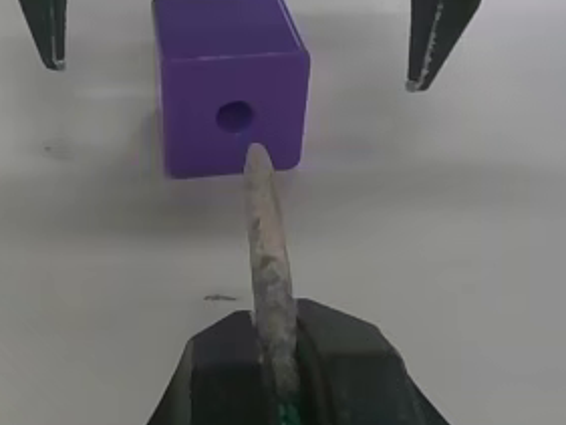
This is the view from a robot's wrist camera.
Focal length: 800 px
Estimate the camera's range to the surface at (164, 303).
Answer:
14.3 cm
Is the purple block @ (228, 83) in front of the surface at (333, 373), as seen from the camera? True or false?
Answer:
false
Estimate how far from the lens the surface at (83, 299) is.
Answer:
14.2 cm
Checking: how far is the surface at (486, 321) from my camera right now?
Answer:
14.6 cm
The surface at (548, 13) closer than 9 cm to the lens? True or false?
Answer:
false
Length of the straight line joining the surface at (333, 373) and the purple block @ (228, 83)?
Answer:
9.1 cm
